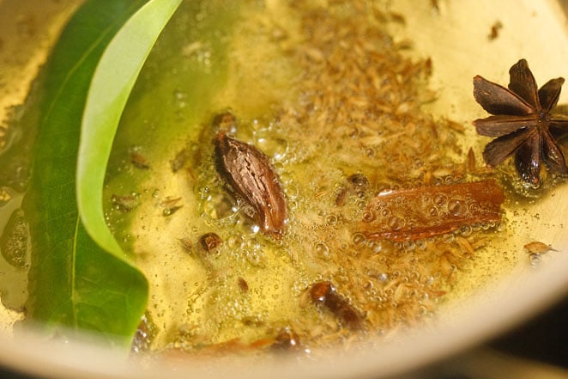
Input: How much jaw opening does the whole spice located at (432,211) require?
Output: 11 millimetres
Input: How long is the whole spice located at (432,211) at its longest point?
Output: 33 millimetres
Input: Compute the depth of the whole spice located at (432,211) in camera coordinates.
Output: 228 millimetres
